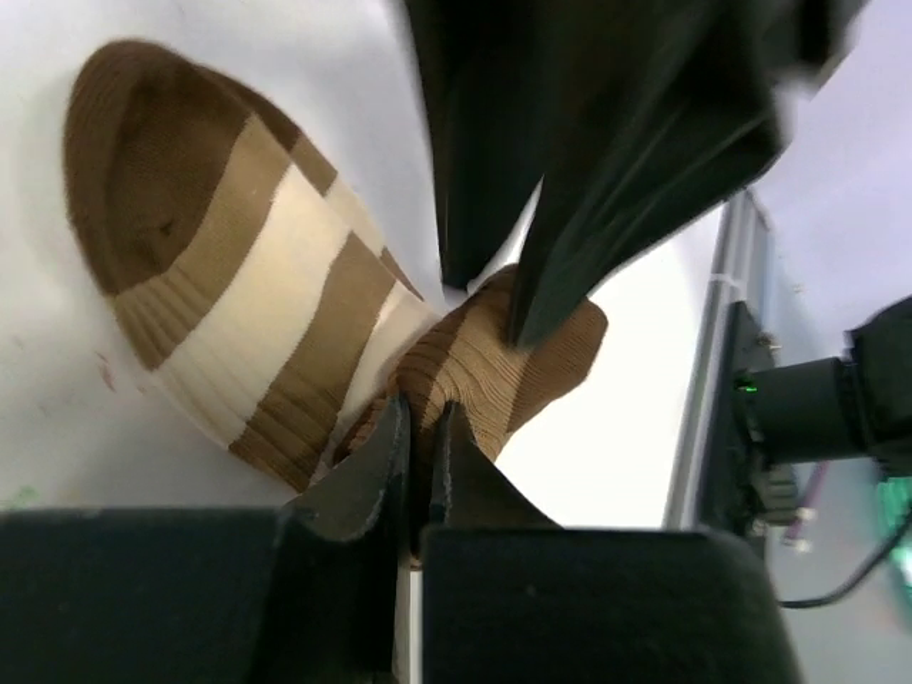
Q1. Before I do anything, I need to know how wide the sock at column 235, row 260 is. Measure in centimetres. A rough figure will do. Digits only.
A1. 11

